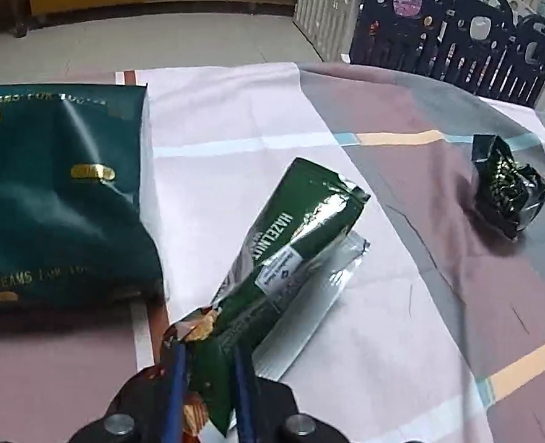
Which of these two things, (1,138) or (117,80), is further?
(117,80)

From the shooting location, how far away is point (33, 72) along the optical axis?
1.248 m

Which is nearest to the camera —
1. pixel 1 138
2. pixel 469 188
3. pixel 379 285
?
pixel 1 138

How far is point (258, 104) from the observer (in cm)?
29.2

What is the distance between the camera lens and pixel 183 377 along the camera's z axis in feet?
0.315

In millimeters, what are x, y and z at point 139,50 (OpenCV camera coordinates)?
(-529, -735, 1420)

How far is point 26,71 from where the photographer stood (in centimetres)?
125.3

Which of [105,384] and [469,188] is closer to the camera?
[105,384]

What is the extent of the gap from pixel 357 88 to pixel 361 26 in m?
1.079

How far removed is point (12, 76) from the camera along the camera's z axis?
1.224 m

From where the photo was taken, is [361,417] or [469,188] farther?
[469,188]

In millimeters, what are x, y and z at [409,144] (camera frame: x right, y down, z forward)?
(114, -65, 298)

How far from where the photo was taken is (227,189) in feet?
0.729

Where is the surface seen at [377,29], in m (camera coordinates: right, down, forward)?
(0.407, -0.700, 1.235)

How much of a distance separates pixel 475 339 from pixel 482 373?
21 millimetres

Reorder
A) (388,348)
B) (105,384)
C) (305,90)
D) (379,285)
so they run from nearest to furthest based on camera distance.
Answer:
(105,384) < (388,348) < (379,285) < (305,90)

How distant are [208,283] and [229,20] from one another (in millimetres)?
1928

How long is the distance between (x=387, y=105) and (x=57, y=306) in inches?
12.42

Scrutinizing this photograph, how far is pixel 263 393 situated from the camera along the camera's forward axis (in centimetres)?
8.9

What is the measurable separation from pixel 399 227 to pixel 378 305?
62mm

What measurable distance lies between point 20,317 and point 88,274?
0.174ft

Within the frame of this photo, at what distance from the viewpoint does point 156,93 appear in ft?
0.917

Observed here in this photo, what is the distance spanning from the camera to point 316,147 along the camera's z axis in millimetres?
268
